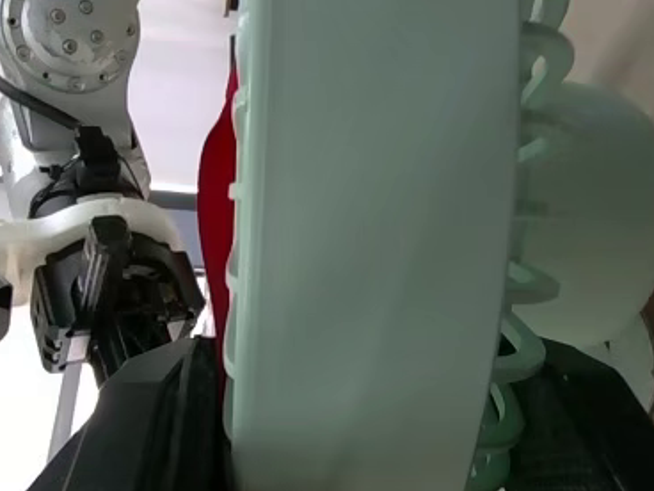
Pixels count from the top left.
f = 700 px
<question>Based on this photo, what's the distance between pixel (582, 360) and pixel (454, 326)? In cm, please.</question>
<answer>2.5</answer>
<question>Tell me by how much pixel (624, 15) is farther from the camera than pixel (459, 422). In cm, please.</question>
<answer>10.1</answer>
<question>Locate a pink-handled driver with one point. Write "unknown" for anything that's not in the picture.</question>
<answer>unknown</answer>
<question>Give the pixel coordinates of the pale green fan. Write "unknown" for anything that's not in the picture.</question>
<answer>(363, 152)</answer>
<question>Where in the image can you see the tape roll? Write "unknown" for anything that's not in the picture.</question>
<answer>unknown</answer>
